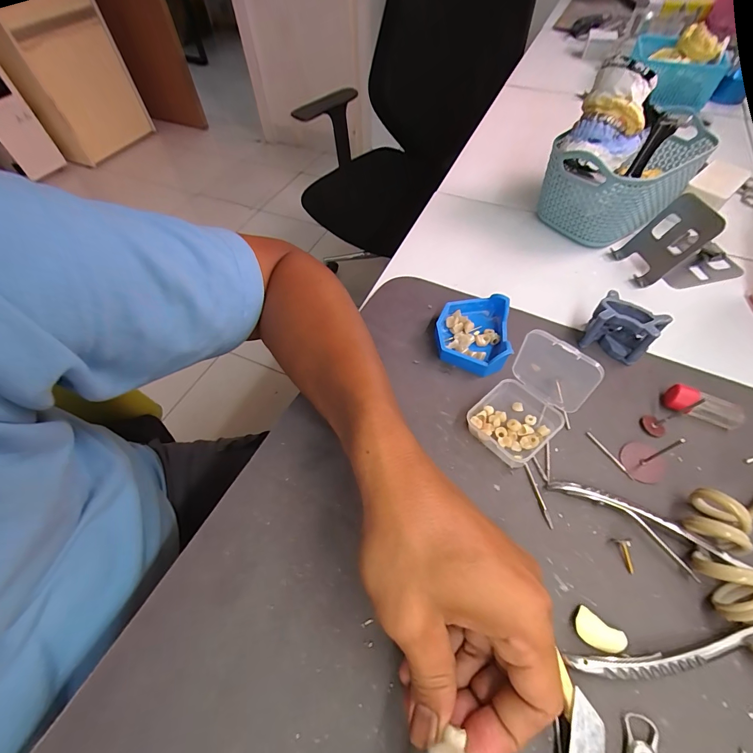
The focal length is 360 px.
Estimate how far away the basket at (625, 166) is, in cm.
40.3
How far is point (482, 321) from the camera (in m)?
0.320
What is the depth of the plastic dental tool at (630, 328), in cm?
32.2
